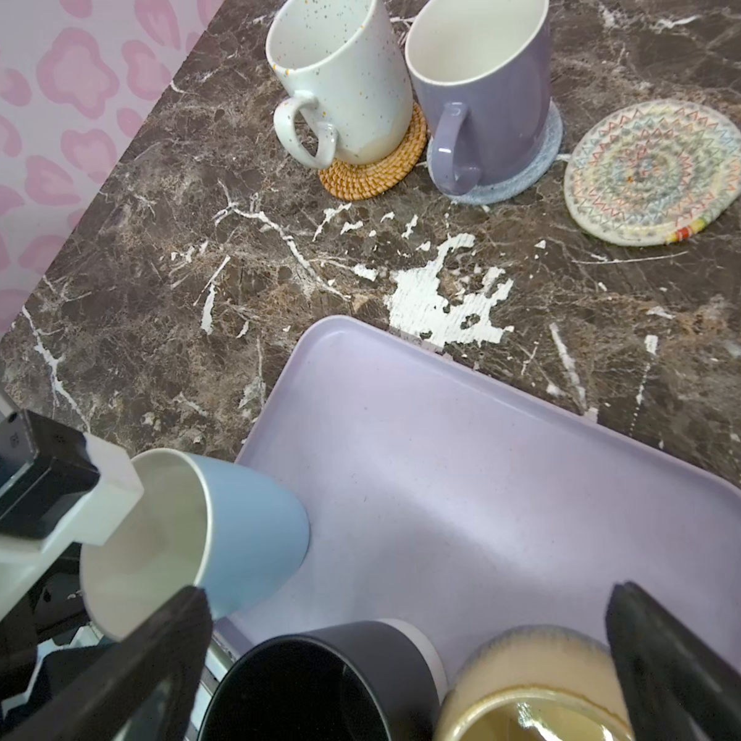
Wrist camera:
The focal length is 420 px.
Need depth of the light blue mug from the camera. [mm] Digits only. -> 199
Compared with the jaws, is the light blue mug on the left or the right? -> left
